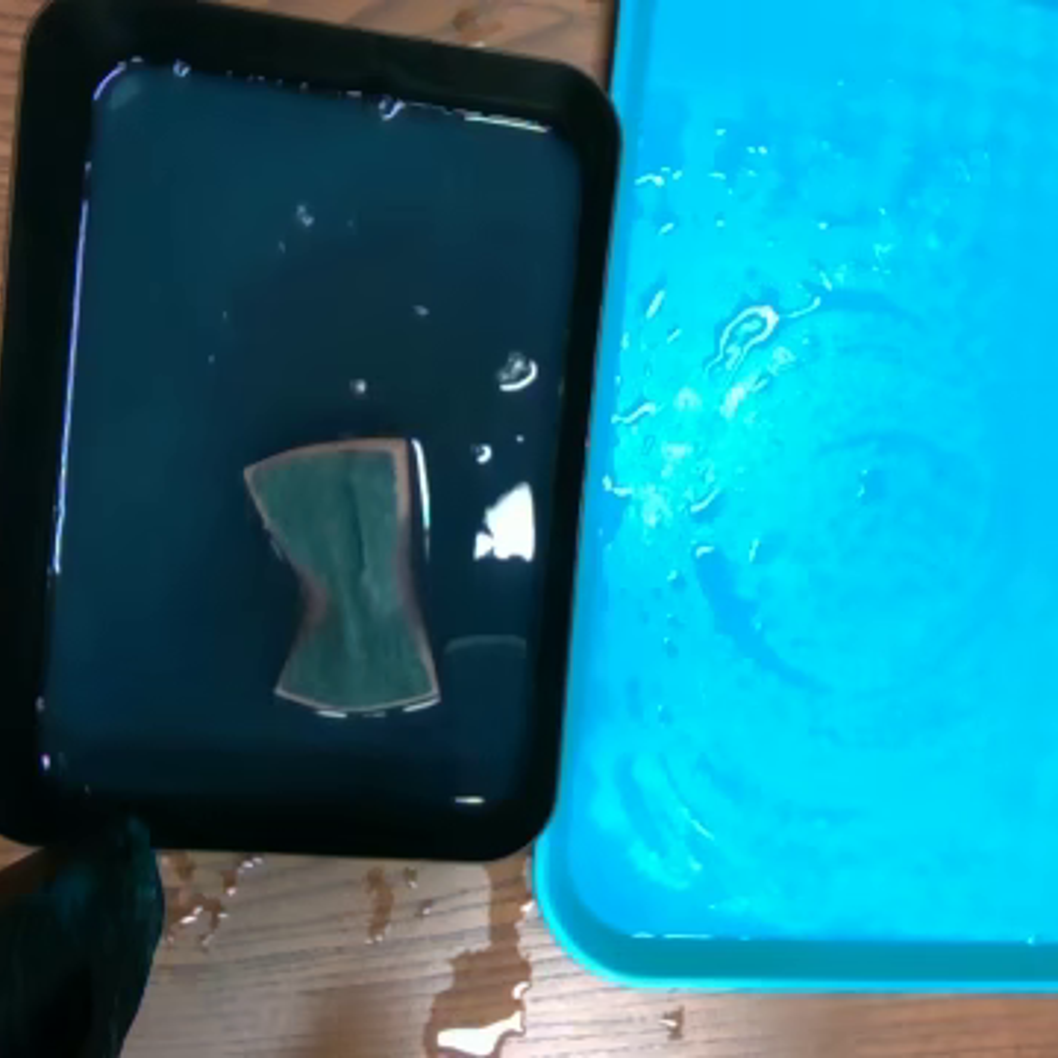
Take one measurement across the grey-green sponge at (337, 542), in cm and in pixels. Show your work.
Real size: about 9.1 cm
Opposite edges: (329, 445), (353, 711)
Apparent size = sqrt((353 - 329)^2 + (711 - 445)^2) = 267 px
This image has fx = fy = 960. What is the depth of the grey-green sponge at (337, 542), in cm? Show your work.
Depth = focal length * real size / apparent size = 960 * 9.1 / 267 = 32.7 cm
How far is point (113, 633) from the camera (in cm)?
33.1
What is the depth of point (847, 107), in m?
0.375
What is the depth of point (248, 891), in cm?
34.7
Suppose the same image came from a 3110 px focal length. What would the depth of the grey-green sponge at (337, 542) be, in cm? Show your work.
Depth = focal length * real size / apparent size = 3110 * 9.1 / 267 = 106.0 cm
